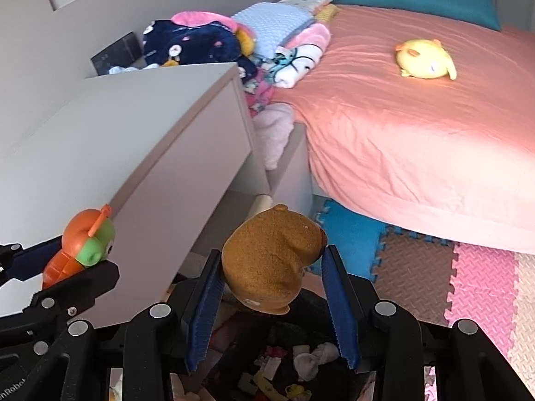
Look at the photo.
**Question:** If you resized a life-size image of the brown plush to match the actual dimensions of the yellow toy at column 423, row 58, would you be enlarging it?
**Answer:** yes

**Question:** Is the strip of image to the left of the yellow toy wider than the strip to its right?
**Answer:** yes

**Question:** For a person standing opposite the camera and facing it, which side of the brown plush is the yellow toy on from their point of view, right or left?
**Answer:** left

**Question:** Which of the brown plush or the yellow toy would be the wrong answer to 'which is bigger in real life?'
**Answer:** the brown plush

